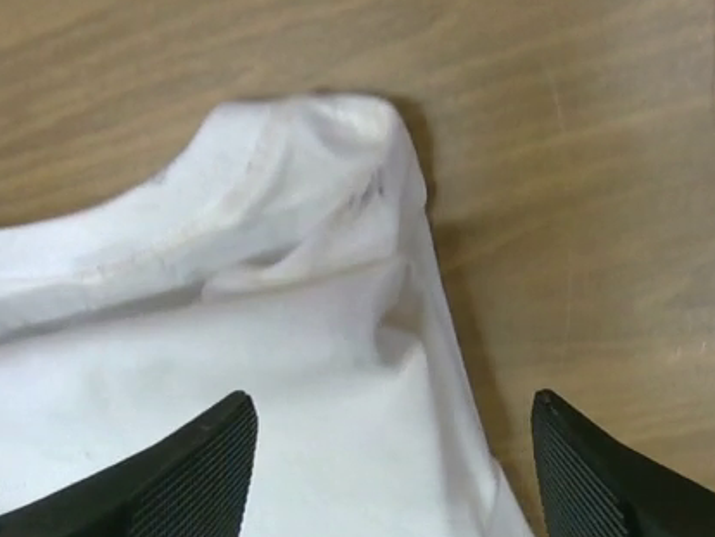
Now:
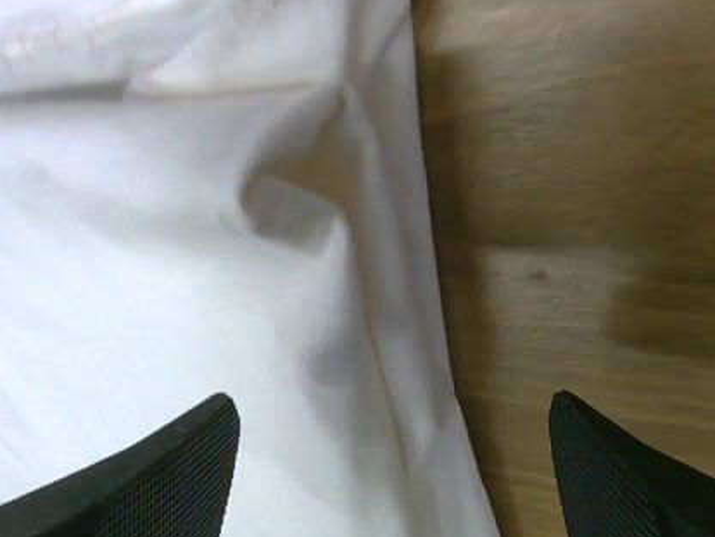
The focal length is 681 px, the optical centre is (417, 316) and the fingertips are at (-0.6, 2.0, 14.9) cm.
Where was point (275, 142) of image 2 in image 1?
[381, 302]
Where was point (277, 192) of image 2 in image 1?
[381, 335]
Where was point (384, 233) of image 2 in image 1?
[442, 349]
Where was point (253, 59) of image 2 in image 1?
[340, 252]
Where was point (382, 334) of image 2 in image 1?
[453, 418]
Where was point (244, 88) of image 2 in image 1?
[335, 272]
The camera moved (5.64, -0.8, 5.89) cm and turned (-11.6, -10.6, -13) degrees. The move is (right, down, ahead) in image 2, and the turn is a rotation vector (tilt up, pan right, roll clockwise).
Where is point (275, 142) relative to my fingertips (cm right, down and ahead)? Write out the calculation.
Same point in image 1: (381, 302)
Lens distortion: small
With the camera's turn undone = (381, 302) rotated by (11.6, 10.6, 13) degrees = (528, 168)
Shift in x = 528 - 275 = 253 px
Pixels from centre = 528 - 417 = 111 px
Depth = (focal length · move right - pixels from centre · move ahead) / shift = (681 · 5.64 - 111 · 5.89) / 253 = (3840.84 - 653.79) / 253 = 3187.05 / 253 = 12.6 cm
Right of the camera = (x - centre x) · depth / focal length = (275 - 417) · 12.6 / 681 = -2.6 cm
Down from the camera = (y - centre y) · depth / focal length = (142 - 316) · 12.6 / 681 = -3.2 cm
From the fingertips = (right, down, depth) - fingertips = (-2.6, -3.2, 12.6) - (-0.6, 2.0, 14.9) = (-2.0, -5.2, -2.3) cm
Would closing now pinch that exact spot? no
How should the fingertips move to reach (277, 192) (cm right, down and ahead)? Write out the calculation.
Same point in image 1: (381, 335)
Lens distortion: small
With the camera's turn undone = (381, 335) rotated by (11.6, 10.6, 13) degrees = (520, 202)
Shift in x = 520 - 277 = 243 px
Pixels from centre = 520 - 417 = 103 px
Depth = (focal length · move right - pixels from centre · move ahead) / shift = (681 · 5.64 - 103 · 5.89) / 243 = (3840.84 - 606.67) / 243 = 3234.17 / 243 = 13.3 cm
Right of the camera = (x - centre x) · depth / focal length = (277 - 417) · 13.3 / 681 = -2.7 cm
Down from the camera = (y - centre y) · depth / focal length = (192 - 316) · 13.3 / 681 = -2.4 cm
From the fingertips = (right, down, depth) - fingertips = (-2.7, -2.4, 13.3) - (-0.6, 2.0, 14.9) = (-2.1, -4.4, -1.6) cm
Would closing now pinch that exact spot? no
